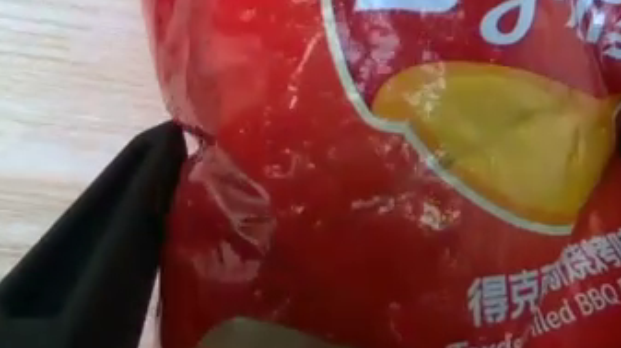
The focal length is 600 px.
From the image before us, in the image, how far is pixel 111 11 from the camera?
13.8 cm

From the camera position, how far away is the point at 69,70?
137 mm

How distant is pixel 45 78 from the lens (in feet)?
0.450

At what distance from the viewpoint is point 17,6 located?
137mm

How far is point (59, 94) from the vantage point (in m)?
0.137

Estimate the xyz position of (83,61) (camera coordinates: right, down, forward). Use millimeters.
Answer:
(-50, -25, 137)

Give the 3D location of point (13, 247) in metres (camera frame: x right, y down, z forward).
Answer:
(-0.065, 0.016, 0.137)

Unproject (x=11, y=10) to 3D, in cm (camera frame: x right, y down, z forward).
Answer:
(-6.6, -3.6, 13.7)

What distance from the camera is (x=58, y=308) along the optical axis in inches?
3.20

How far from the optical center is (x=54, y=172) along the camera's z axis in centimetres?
13.7

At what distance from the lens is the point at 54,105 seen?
137 mm

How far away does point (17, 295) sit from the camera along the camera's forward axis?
81mm
